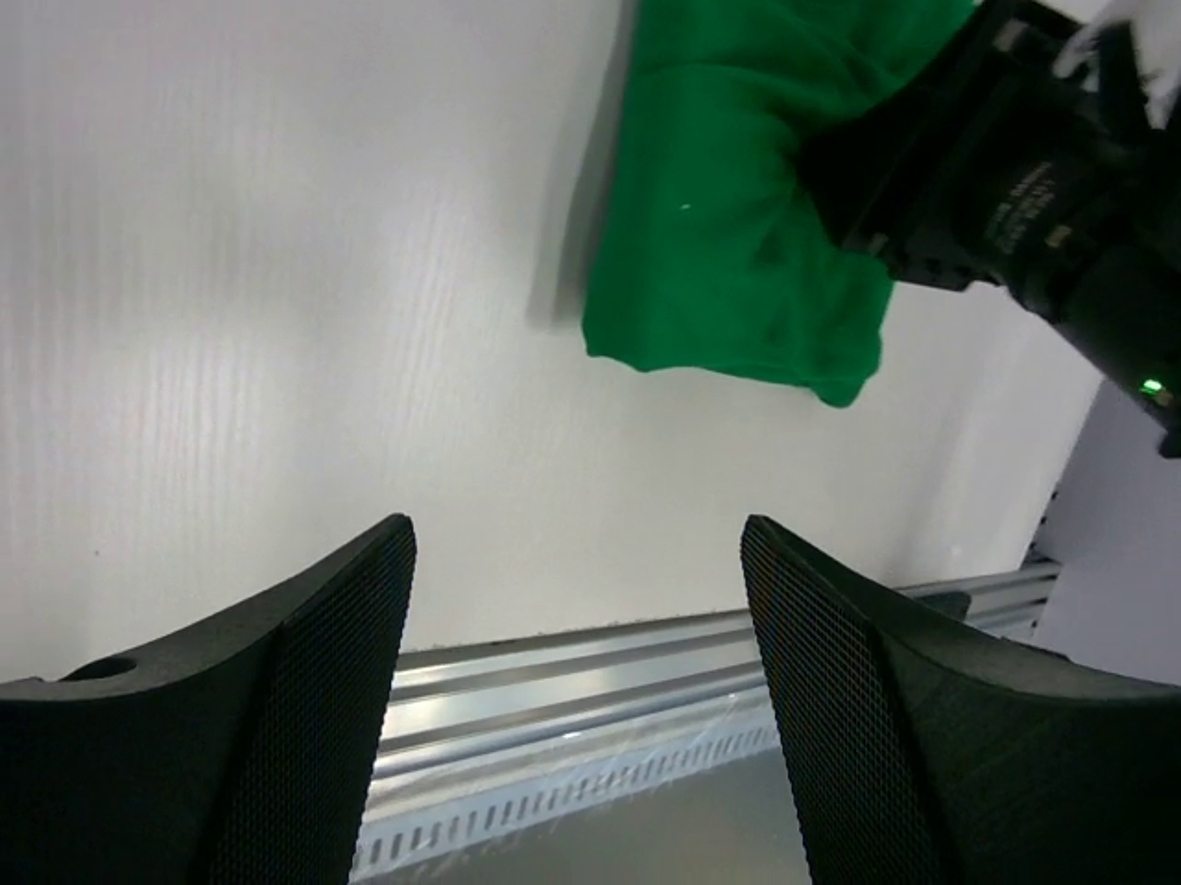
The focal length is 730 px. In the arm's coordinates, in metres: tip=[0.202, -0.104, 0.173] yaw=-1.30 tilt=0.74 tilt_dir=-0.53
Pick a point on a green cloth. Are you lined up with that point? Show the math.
Green cloth: at (720, 275)
Where the gripper would land, going straight down: (343, 357)
Offset right in the picture ≈ 0.154 m
Offset up in the picture ≈ 0.021 m
Picture right, in the arm's axes = (cos(yaw), sin(yaw)) = (cos(-1.30), sin(-1.30)) = (0.267, -0.964)
Picture up, in the arm's axes = (-sin(yaw), cos(yaw)) = (0.964, 0.267)
Move = offset right × picture right + offset up × picture up = 0.154 × (0.267, -0.964) + 0.021 × (0.964, 0.267) = (0.061, -0.143) m
Goal = tip + move = (0.202, -0.104) + (0.061, -0.143) = (0.263, -0.247) m
Length of the move = √(0.061² + (-0.143)²) = 0.155 m
Lined up (within 0.02 m)? 0.155 ≥ 0.02, so no
